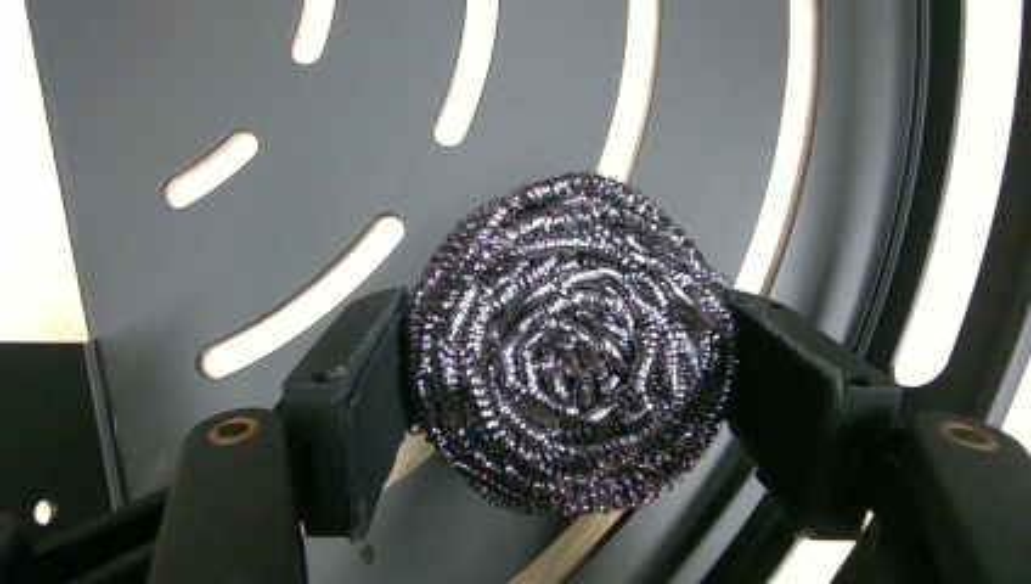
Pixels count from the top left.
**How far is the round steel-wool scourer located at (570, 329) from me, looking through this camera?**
about 6.9 centimetres

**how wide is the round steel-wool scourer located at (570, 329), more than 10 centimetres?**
no

